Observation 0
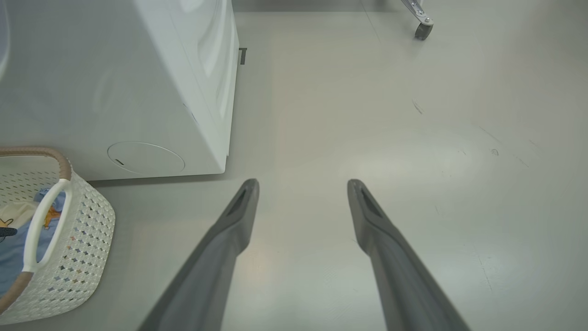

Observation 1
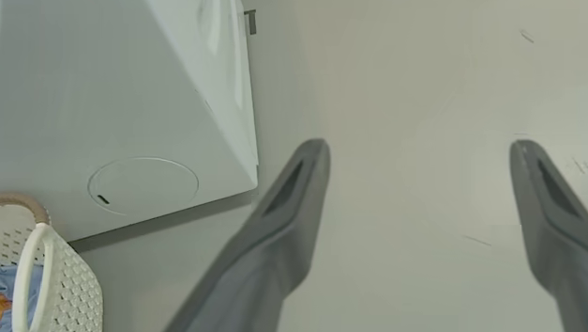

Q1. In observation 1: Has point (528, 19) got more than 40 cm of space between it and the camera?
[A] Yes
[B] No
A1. [A]

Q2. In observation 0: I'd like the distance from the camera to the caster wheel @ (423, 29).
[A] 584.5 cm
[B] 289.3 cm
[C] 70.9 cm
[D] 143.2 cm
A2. [C]

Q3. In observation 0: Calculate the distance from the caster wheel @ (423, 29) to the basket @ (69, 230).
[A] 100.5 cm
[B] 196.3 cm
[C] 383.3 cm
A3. [A]

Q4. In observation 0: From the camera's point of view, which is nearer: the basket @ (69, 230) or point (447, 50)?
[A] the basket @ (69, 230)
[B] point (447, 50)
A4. [A]

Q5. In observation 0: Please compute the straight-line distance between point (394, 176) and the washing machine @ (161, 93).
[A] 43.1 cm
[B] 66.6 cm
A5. [A]

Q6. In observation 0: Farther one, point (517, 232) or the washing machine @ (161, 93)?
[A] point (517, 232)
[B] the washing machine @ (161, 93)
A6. [A]

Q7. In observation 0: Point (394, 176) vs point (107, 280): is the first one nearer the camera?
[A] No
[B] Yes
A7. [A]

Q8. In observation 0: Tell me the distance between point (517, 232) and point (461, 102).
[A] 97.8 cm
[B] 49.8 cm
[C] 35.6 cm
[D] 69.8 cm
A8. [C]

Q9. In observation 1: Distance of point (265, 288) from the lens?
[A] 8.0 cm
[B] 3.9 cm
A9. [A]

